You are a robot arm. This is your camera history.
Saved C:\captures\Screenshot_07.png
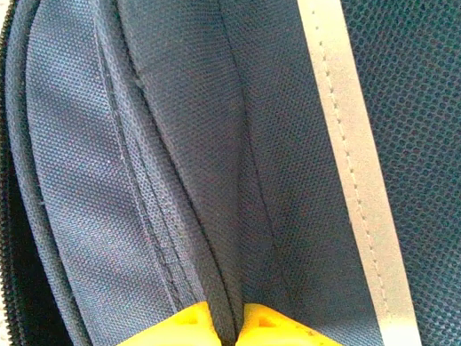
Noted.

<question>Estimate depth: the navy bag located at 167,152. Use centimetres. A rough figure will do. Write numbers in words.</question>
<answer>eight centimetres</answer>
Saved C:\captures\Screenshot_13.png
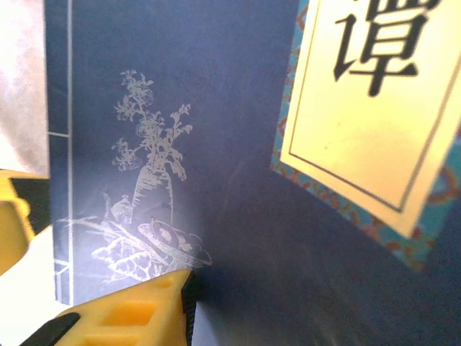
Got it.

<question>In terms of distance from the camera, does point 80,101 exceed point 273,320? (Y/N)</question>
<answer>Y</answer>
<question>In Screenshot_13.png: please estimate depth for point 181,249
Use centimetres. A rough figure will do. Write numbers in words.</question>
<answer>nine centimetres</answer>
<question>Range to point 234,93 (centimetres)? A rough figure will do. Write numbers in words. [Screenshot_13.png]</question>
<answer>seven centimetres</answer>
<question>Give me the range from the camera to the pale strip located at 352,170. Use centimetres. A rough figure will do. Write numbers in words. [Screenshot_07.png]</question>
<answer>ten centimetres</answer>
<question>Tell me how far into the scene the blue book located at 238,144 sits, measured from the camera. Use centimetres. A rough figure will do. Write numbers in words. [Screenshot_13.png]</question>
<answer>seven centimetres</answer>
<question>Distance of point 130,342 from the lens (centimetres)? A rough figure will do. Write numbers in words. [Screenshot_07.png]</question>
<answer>seven centimetres</answer>
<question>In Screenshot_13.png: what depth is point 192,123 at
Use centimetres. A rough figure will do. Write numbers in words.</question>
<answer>eight centimetres</answer>
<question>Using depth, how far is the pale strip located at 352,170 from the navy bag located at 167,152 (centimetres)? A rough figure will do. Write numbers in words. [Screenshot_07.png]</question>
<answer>six centimetres</answer>
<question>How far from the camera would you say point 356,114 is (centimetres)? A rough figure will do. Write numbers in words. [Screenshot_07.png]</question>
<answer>ten centimetres</answer>
